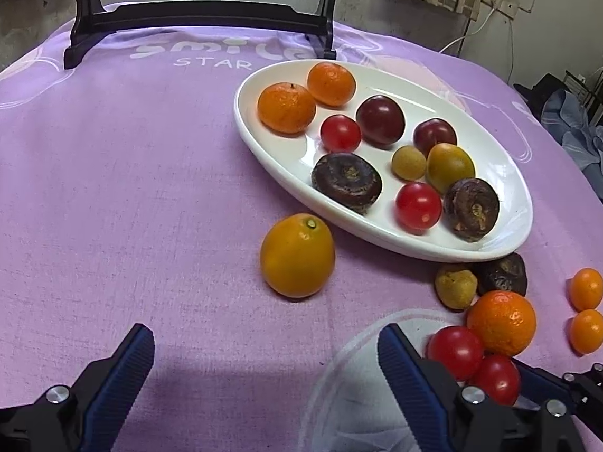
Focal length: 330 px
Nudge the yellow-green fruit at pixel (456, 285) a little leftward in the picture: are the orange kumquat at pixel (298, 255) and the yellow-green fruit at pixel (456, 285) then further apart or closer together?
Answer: Closer together.
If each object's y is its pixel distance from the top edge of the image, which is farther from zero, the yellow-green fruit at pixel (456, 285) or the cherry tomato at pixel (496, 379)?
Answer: The cherry tomato.
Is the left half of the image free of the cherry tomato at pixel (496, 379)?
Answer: Yes.
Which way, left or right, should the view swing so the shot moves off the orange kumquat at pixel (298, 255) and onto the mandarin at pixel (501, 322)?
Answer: Right.
